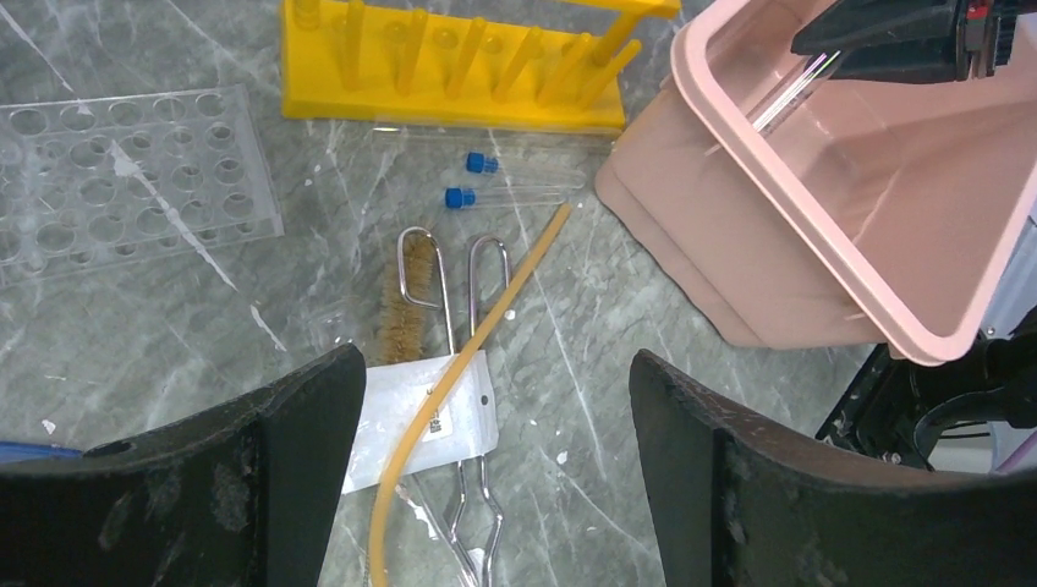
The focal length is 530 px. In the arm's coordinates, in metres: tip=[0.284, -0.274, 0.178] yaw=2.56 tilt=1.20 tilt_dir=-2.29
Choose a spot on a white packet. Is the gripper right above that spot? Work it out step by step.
White packet: at (387, 411)
Spot straight below the gripper: (413, 402)
Offset right in the image ~ -0.014 m
Offset up in the image ~ -0.006 m
Image right, in the arm's axes = (cos(yaw), sin(yaw)) = (cos(2.56), sin(2.56)) = (-0.836, 0.549)
Image up, in the arm's axes = (-sin(yaw), cos(yaw)) = (-0.549, -0.836)
Move = offset right * image right + offset up * image up = -0.014 * (-0.836, 0.549) + (-0.006) * (-0.549, -0.836) = (0.015, -0.003) m
Goal = tip + move = (0.284, -0.274) + (0.015, -0.003) = (0.299, -0.277) m
Length of the move = sqrt(0.015**2 + (-0.003)**2) = 0.015 m
Lined up (within 0.02 m)? 0.015 < 0.02, so yes
